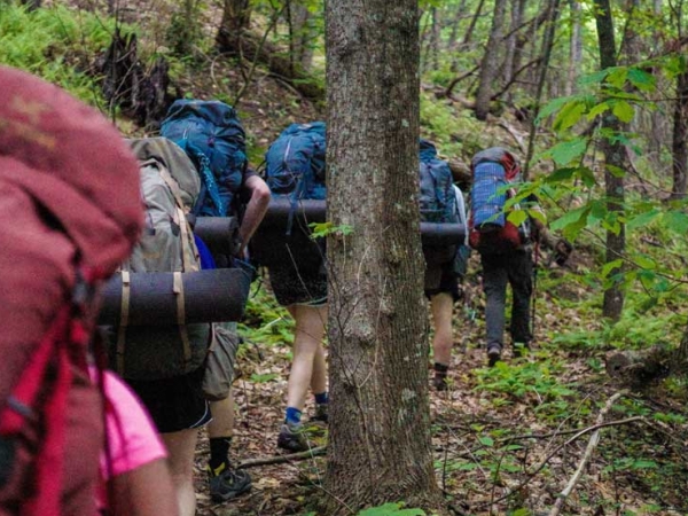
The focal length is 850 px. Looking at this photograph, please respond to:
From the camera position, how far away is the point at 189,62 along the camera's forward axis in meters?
12.5

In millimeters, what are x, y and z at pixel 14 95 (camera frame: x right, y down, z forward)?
(-426, -210, 1100)

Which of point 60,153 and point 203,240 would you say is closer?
point 60,153

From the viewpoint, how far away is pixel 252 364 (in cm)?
745

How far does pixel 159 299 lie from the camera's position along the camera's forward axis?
9.72 feet

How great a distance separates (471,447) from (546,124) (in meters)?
15.5

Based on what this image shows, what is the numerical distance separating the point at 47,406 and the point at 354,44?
2.96 meters

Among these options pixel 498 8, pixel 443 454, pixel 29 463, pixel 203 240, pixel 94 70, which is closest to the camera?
pixel 29 463

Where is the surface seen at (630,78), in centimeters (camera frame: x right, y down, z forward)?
(149, -93, 440)

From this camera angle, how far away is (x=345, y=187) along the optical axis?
3844 mm

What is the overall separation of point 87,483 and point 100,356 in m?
0.21

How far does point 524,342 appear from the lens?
9.28 m

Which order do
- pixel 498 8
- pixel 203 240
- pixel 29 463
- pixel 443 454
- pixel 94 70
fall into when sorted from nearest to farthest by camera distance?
pixel 29 463 → pixel 203 240 → pixel 443 454 → pixel 94 70 → pixel 498 8

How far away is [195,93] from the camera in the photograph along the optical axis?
11631mm

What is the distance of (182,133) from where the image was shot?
4313mm

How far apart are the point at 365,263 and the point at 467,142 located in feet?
38.4

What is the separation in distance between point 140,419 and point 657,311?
12.0 m

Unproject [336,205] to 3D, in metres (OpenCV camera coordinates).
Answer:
(-0.03, -0.24, 3.90)

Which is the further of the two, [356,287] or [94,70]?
[94,70]

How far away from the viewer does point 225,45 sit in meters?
13.4

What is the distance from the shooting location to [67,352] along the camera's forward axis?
1083mm

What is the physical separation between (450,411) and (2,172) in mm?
5804
